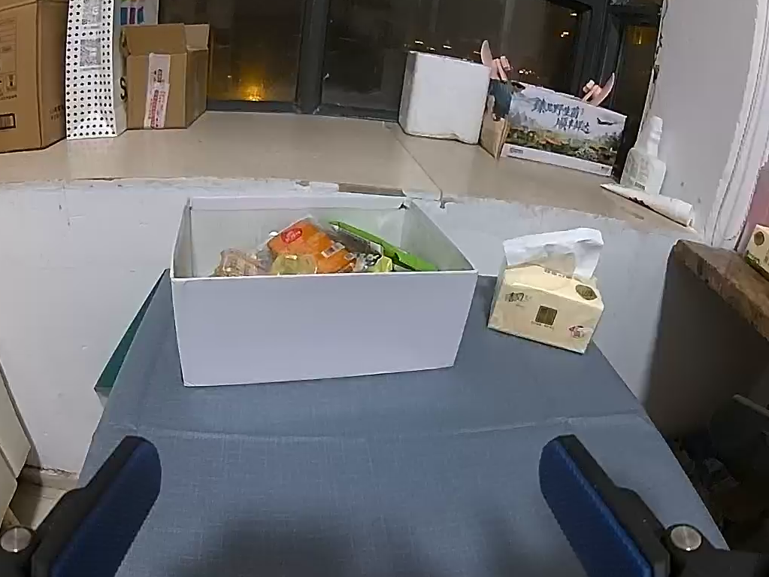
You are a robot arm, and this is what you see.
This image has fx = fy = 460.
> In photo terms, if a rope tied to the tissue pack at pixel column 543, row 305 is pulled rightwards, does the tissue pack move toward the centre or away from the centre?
away from the centre
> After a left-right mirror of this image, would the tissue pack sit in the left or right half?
left
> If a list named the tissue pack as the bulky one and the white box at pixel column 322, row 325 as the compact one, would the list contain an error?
yes
